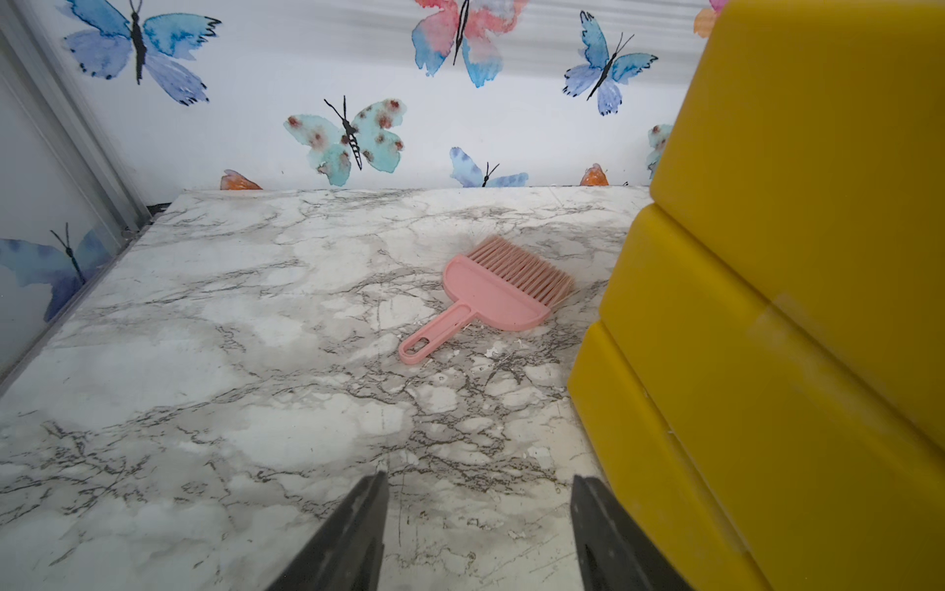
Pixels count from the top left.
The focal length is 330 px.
[request] closest to fingertips? the pink brush / the yellow drawer @ (825, 476)
Use a full sentence.
[reply] Among the pink brush and the yellow drawer @ (825, 476), the end effector's fingertips are closer to the yellow drawer.
